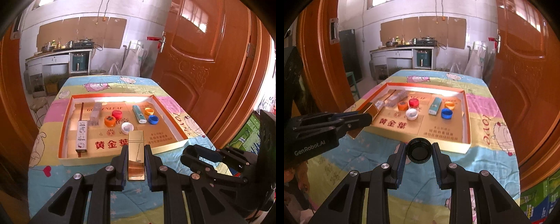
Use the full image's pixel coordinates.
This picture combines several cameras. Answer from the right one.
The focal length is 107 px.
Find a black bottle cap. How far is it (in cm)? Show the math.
Pixel: (419, 151)
Opposite edges: (419, 137), (419, 164)
Size in the image = 164 - 137 = 27 px
Physical size: about 3.2 cm
Depth = focal length * physical size / size in the image = 107 * 3.2 / 27 = 12.7 cm
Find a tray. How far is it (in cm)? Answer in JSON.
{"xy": [456, 148], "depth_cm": 19.0}
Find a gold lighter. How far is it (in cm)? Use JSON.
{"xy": [367, 110], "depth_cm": 14.0}
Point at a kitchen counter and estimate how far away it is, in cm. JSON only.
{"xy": [404, 52], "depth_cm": 147.3}
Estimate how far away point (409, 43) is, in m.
1.719
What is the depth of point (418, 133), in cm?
24.2
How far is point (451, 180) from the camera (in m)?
0.067
